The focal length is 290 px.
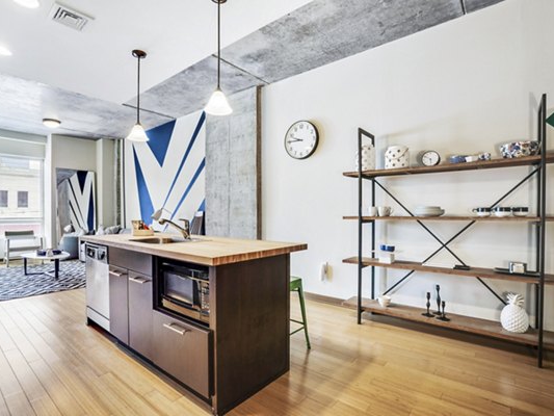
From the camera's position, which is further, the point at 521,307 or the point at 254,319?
the point at 521,307

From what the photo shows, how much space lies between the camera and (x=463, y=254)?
2.73m

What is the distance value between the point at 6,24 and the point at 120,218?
5.32 m

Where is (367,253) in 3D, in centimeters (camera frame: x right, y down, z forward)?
(101, 51, 327)

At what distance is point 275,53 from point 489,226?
2.80m

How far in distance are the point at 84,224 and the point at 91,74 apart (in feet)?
16.6

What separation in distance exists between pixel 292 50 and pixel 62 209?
687 centimetres

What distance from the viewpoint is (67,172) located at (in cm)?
707

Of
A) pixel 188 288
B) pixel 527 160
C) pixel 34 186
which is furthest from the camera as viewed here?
pixel 34 186

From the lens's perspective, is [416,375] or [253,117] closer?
[416,375]

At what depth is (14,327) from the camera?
2.77m

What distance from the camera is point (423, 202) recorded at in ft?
9.59

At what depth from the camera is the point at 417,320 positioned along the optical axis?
103 inches

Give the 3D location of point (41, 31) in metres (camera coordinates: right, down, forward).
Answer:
(-2.33, -1.73, 2.79)

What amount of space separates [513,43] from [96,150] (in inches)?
337

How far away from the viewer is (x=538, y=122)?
238cm

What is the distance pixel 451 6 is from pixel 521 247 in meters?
2.16

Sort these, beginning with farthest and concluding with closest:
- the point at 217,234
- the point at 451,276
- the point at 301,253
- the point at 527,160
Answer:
the point at 217,234
the point at 301,253
the point at 451,276
the point at 527,160

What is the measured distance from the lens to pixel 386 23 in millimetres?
2788

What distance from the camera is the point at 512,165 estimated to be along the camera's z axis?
8.02 feet

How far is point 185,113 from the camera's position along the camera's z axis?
538 centimetres

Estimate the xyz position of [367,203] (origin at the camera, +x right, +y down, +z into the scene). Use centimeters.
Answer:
(102, -5, 329)

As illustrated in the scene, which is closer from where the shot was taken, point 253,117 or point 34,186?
point 253,117
